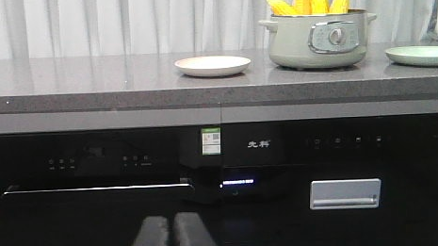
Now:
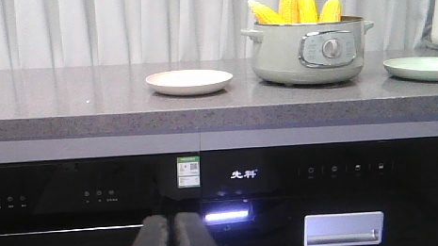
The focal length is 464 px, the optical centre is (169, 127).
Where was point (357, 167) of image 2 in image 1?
[357, 139]
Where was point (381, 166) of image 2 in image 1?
[378, 139]
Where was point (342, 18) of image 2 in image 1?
[349, 10]
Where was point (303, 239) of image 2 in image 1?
[309, 202]
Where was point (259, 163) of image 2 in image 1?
[272, 135]
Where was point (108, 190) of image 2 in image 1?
[143, 156]
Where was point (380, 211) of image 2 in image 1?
[377, 178]
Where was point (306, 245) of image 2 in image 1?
[312, 207]
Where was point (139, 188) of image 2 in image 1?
[169, 155]
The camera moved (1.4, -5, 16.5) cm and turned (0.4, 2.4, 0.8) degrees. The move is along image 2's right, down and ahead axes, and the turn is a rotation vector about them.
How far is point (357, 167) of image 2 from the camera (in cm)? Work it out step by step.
In image 1: (357, 139)
Lens distortion: small
With the camera's turn undone = (357, 139) rotated by (-0.4, -2.4, -0.8) degrees = (335, 140)
Shift in y = 140 - 167 = -27 px
Pixels from centre = 140 - 127 = 13 px
Depth = (focal length * move down - pixels from centre * move ahead) / shift = (464 * (-5) - 13 * 16.5) / (-27) = (-2320 - 214.5) / (-27) = -2534.5 / (-27) = 93.9 cm
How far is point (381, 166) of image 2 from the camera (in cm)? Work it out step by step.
In image 1: (378, 139)
Lens distortion: small
With the camera's turn undone = (378, 139) rotated by (-0.4, -2.4, -0.8) degrees = (355, 139)
Shift in y = 139 - 166 = -27 px
Pixels from centre = 139 - 127 = 12 px
Depth = (focal length * move down - pixels from centre * move ahead) / shift = (464 * (-5) - 12 * 16.5) / (-27) = (-2320 - 198) / (-27) = -2518 / (-27) = 93.3 cm
